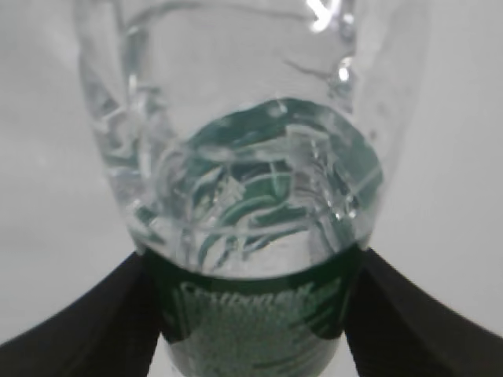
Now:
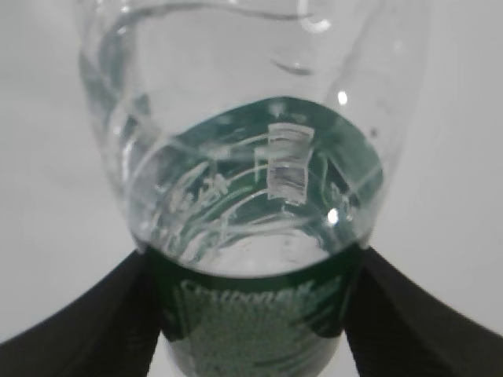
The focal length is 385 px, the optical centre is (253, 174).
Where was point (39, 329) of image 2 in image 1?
on the gripper
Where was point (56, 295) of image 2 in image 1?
hidden
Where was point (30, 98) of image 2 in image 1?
[51, 139]
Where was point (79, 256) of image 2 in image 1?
hidden
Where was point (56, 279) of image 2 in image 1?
hidden
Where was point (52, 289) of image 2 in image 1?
hidden
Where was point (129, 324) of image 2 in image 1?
on the gripper
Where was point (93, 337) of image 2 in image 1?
on the gripper
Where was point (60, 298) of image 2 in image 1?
hidden
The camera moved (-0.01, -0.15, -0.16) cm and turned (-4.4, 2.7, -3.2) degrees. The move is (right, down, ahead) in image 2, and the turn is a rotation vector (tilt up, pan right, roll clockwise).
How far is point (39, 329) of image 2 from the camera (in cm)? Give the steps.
Same point in image 1: it moves with the camera, so can't triangulate
Depth: about 7.3 cm
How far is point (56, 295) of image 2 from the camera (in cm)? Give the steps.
Same point in image 1: hidden, so can't triangulate
Depth: about 25.3 cm
